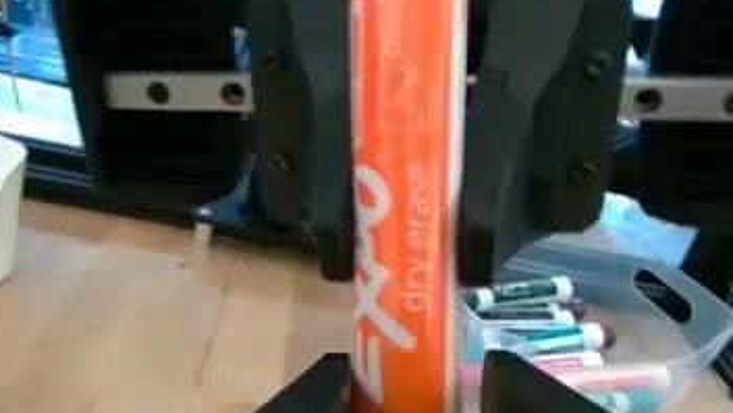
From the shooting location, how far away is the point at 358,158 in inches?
3.96

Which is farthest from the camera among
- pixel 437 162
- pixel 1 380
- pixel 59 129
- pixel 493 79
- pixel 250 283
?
pixel 59 129

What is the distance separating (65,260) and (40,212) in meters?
0.07

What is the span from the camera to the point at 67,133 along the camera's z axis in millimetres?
604

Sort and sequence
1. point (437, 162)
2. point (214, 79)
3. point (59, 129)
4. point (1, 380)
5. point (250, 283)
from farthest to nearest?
point (59, 129) → point (250, 283) → point (1, 380) → point (214, 79) → point (437, 162)

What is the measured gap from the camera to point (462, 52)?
0.326ft

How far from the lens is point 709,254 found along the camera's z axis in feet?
1.76

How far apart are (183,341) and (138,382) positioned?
0.152 feet

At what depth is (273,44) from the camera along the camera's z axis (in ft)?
0.51

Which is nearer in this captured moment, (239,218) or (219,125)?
(219,125)

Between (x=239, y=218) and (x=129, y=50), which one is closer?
(x=129, y=50)

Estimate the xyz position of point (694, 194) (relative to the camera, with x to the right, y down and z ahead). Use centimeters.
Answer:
(8.6, -0.3, 17.8)

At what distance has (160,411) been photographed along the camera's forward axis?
345 mm

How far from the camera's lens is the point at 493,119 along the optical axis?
0.12 m

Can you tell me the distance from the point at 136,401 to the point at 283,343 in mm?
104

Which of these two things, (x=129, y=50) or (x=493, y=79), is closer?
(x=493, y=79)

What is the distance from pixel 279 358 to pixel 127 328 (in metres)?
0.09

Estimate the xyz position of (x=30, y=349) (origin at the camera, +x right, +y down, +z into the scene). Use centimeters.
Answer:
(-18.7, 8.0, 36.4)

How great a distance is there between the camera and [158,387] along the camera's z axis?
36.1cm

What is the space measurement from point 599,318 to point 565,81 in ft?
1.25

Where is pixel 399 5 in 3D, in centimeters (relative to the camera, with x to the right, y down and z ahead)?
(0.4, -2.7, 9.5)

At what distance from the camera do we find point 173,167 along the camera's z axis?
0.641 ft

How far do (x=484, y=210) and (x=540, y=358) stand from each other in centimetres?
36.1
